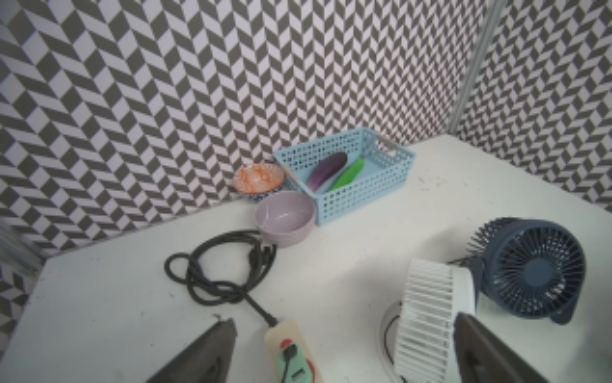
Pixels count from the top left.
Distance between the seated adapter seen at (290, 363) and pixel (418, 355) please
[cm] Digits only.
13.9
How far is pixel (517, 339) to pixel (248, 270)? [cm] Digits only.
41.9
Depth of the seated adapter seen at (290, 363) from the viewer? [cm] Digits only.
24.5
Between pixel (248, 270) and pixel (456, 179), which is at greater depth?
pixel (456, 179)
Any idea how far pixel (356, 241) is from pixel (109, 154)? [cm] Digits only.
47.7
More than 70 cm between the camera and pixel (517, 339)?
no
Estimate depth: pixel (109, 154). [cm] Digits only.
38.3
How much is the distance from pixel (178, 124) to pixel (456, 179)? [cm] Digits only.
68.3
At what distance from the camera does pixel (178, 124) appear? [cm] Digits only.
41.3
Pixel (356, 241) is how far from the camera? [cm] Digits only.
42.8
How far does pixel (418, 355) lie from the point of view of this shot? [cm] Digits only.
19.8
